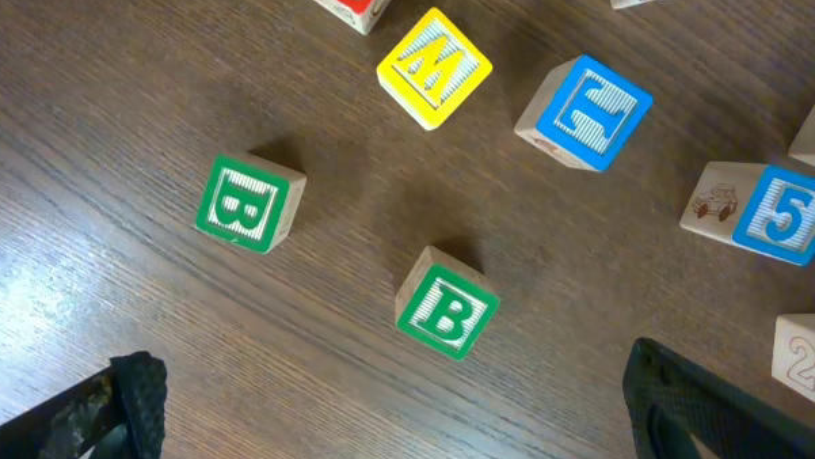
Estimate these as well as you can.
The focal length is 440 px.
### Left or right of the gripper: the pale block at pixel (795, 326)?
Right, no doubt.

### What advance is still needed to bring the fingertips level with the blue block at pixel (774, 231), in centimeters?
Estimated 6.8 cm.

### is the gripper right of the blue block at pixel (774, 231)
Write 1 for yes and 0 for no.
0

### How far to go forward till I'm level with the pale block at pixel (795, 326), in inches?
About 3.0 in.

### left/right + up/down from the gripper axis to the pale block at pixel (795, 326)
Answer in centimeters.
The gripper should go 17.6 cm right and 5.0 cm down.

